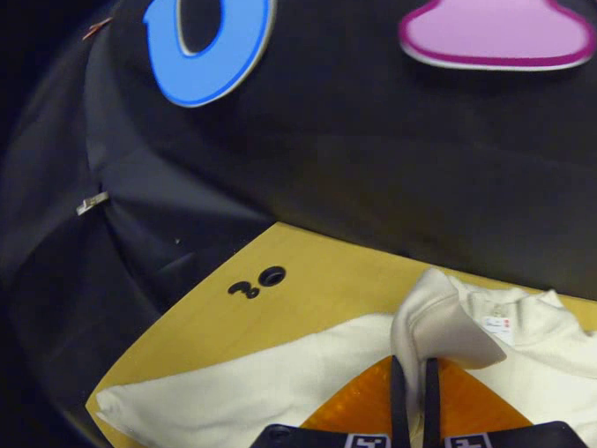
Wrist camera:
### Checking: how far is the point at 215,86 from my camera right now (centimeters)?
27.9 centimeters

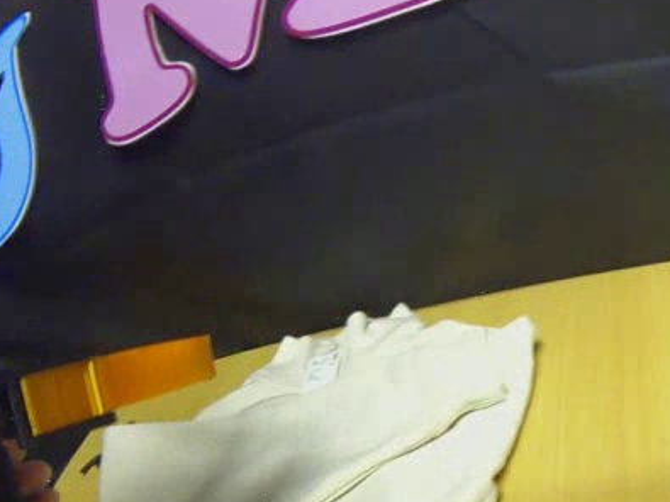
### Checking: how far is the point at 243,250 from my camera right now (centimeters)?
58.6 centimeters

